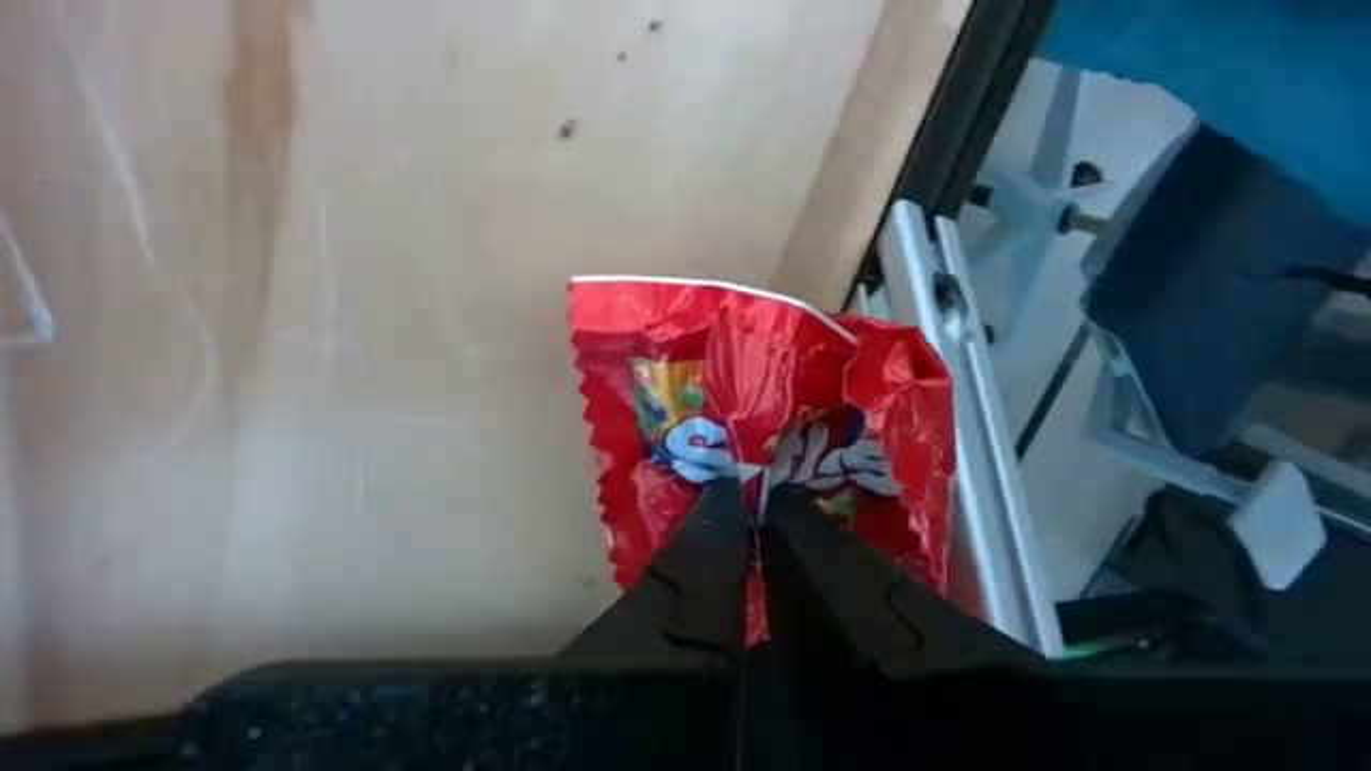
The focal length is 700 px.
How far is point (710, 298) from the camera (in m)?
0.102
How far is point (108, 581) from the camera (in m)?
0.093
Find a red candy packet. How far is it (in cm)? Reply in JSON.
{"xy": [763, 392], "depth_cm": 10.3}
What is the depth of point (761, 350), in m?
0.102
